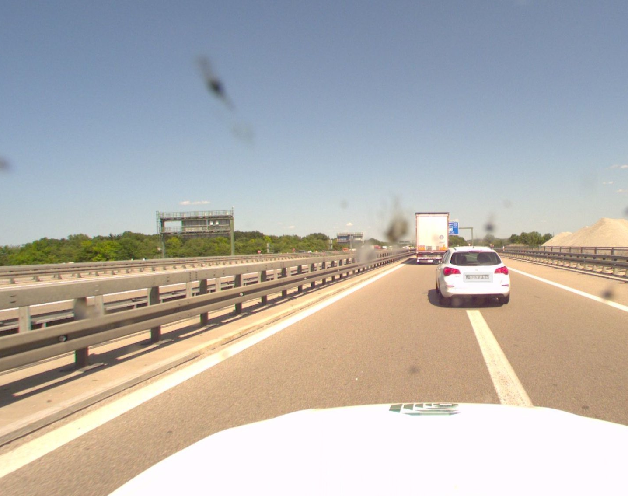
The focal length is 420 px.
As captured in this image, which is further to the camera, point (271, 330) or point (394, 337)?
point (271, 330)

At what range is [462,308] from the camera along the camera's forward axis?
9.47 metres

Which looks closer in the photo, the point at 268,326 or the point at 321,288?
the point at 268,326

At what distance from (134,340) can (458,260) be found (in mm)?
6241

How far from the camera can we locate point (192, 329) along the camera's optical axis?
8340 mm

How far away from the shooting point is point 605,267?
17.7 m

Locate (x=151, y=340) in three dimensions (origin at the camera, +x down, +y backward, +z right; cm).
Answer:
(140, -729, -234)

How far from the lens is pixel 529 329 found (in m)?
6.91

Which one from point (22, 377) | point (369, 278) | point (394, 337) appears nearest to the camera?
point (22, 377)

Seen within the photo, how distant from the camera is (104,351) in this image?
6.95 m

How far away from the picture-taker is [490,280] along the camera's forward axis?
8.79 metres

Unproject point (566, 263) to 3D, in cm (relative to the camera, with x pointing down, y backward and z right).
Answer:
(100, -2418, 1600)

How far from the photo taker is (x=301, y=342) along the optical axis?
7022 millimetres

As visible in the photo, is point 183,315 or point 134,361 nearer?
point 134,361

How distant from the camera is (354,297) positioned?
12.6 metres

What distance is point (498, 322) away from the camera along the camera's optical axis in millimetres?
7660

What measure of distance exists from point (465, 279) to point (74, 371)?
6.82 m

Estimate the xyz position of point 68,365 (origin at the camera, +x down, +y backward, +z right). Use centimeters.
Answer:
(144, -625, -293)

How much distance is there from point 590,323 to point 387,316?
405 centimetres

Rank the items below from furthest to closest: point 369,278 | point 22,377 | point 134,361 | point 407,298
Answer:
1. point 369,278
2. point 407,298
3. point 134,361
4. point 22,377

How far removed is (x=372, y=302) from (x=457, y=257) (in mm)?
3096

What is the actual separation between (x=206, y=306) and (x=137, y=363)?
1.88 m

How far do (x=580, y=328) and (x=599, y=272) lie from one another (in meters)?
13.8
